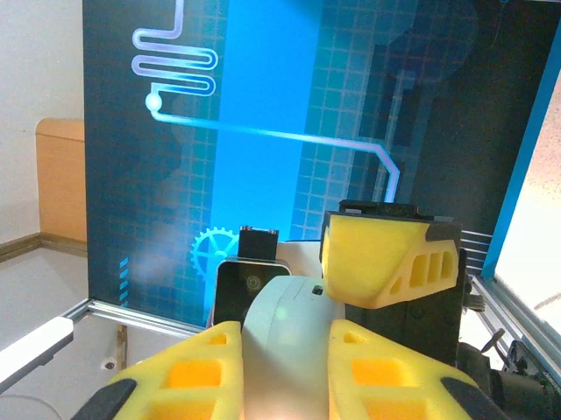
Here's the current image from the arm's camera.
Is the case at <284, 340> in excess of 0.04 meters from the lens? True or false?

True

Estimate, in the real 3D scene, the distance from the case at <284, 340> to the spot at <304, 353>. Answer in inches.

About 0.2 inches.

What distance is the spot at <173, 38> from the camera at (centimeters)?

Roughly 72.5 centimeters.

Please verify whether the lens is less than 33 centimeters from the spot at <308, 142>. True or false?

False

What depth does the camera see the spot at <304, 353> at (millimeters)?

83 millimeters from the camera.

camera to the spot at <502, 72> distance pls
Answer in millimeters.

The camera is 626 millimeters from the spot at <502, 72>.

